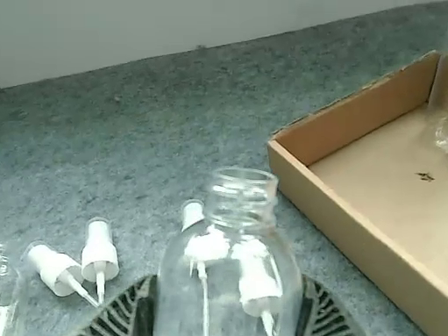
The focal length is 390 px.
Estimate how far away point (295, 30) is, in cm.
41.9
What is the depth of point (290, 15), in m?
0.409
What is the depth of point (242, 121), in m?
0.337
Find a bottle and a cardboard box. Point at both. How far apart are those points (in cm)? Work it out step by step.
Bottle: at (231, 284), depth ≈ 10.3 cm
Cardboard box: at (359, 164), depth ≈ 27.8 cm
Gap in the image plane ≈ 11.3 cm
Depth gap = 27.8 - 10.3 = 17.5 cm
Straight-line distance = sqrt(gap in the image plane^2 + depth gap^2) = sqrt(11.3^2 + 17.5^2) = 20.8 cm
